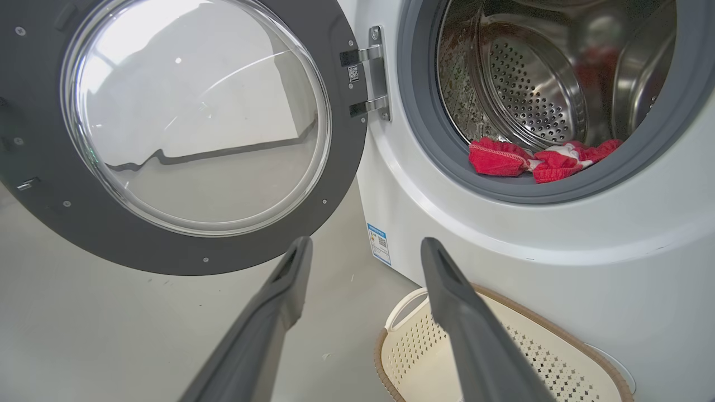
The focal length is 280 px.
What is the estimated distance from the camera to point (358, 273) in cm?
75.2

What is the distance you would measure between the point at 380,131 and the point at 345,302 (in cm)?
41.0

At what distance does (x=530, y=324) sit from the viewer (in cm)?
41.2

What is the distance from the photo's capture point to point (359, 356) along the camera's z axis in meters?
0.56

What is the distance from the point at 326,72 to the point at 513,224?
1.131ft

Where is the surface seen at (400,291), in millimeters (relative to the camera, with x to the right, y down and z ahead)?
(108, 167, 672)

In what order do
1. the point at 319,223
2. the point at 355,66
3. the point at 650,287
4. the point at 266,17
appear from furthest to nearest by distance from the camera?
the point at 319,223 > the point at 355,66 > the point at 266,17 > the point at 650,287

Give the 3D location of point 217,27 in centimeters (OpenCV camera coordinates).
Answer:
(-16.1, -22.9, 31.0)

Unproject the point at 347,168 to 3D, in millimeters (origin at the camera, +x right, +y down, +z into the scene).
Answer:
(-16, -95, 475)

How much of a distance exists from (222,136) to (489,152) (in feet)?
1.27

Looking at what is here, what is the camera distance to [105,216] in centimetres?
32.6

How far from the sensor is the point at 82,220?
315mm

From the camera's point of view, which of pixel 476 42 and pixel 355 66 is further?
pixel 476 42

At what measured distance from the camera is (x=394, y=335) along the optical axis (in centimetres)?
44.7

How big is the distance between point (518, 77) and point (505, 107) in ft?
0.23

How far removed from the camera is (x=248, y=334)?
0.07 m

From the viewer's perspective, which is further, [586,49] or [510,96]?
[510,96]

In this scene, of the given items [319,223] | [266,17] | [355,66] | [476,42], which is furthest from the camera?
[476,42]

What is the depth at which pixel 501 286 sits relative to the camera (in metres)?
0.44

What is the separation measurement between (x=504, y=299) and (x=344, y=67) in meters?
0.44

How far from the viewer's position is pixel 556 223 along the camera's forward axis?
339mm

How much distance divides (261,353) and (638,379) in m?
0.50

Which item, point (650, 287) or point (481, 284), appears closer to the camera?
point (650, 287)
